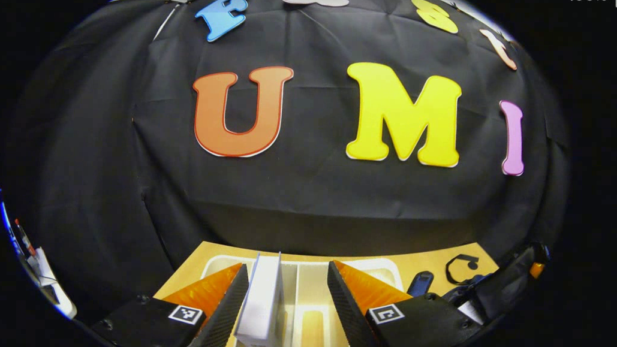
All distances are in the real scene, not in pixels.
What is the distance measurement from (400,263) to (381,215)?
8.64 inches

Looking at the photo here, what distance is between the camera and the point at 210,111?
464 millimetres

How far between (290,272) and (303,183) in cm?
26.8

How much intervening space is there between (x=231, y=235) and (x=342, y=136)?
0.48 m

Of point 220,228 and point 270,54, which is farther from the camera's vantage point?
point 220,228

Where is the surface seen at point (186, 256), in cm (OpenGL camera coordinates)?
(-49.8, -38.6, -59.5)

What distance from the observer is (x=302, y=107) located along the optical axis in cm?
45.9

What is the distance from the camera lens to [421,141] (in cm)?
45.1

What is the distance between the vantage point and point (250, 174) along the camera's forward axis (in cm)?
49.9

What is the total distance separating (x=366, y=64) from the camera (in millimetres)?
410

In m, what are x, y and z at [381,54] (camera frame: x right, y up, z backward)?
(0.208, 0.375, -0.398)

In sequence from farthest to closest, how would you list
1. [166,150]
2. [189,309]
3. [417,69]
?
[166,150], [417,69], [189,309]

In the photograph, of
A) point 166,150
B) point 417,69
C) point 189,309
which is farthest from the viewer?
point 166,150

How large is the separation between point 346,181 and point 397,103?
0.28 meters

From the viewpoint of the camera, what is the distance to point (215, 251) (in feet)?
1.71

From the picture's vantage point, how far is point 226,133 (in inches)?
18.83

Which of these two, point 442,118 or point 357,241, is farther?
point 357,241

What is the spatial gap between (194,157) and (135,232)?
0.45 metres

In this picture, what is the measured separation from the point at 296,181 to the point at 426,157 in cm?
37.1

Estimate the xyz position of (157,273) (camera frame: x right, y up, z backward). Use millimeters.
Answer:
(-659, -499, -524)

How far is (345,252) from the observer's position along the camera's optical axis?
54.7 centimetres

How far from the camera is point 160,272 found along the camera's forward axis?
53.6 centimetres
